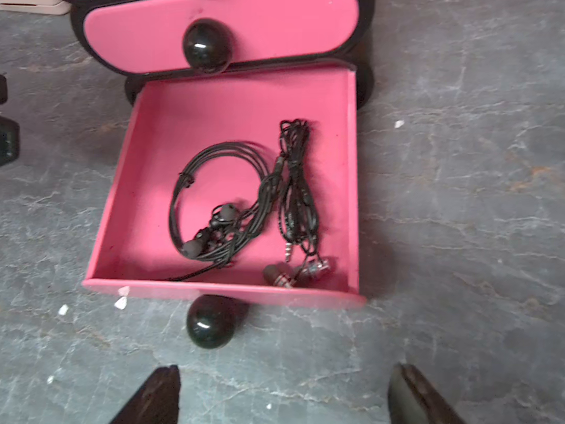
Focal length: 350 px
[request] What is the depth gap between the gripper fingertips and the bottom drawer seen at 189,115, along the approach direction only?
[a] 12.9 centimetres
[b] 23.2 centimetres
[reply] b
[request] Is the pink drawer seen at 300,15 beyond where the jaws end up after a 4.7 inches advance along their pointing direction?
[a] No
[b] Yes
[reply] b
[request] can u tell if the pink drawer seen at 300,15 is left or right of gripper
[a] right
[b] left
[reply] a
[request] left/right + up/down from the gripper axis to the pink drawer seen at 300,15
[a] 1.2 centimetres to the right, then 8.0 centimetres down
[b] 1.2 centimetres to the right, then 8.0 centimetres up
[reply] b
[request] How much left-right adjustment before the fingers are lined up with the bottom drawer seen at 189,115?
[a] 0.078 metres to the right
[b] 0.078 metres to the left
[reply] b
